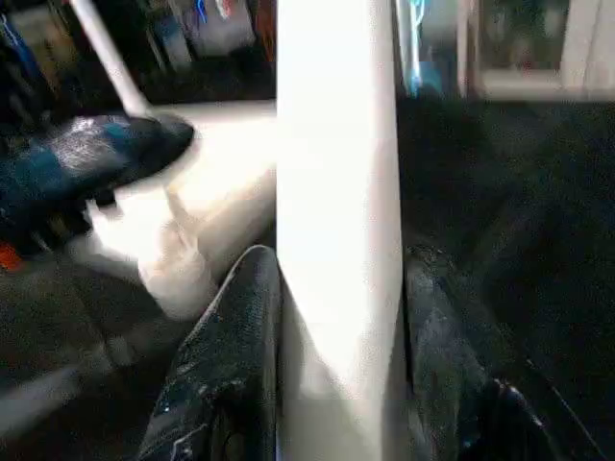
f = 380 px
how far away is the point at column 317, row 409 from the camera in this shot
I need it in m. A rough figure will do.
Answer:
0.09
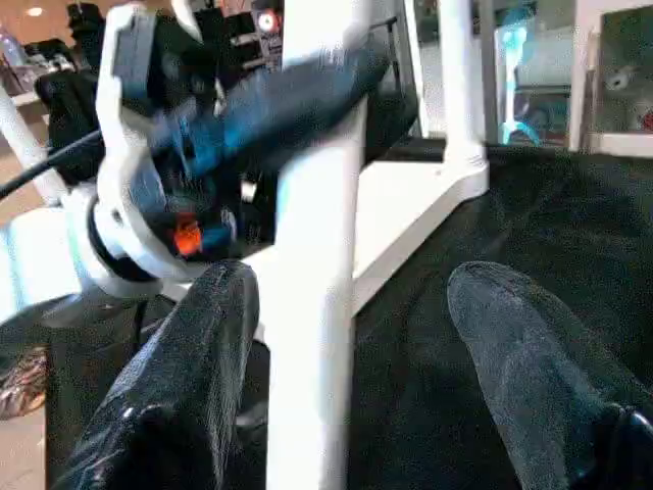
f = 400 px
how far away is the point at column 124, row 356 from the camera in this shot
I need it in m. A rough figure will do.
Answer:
0.41
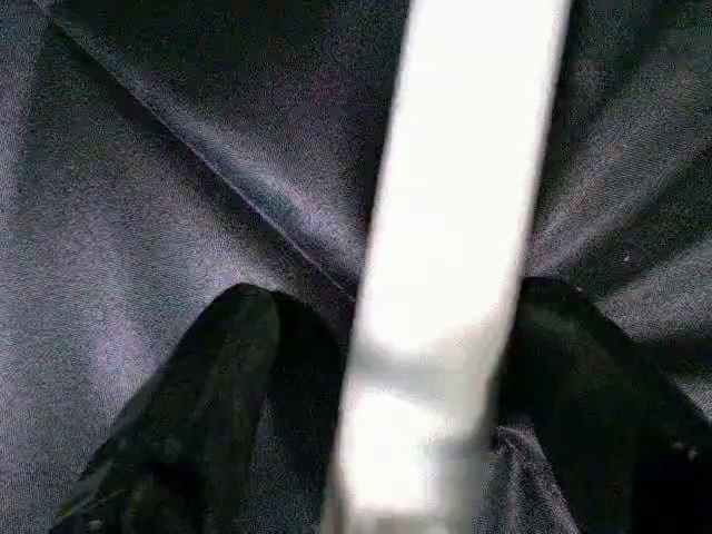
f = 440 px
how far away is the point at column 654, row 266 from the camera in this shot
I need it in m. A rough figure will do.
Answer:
0.11
